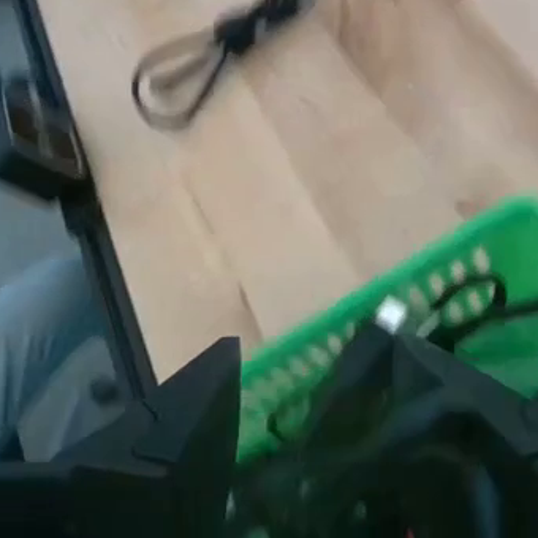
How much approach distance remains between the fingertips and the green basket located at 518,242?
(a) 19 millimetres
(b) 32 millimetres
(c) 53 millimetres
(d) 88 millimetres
b
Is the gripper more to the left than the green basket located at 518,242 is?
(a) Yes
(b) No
a
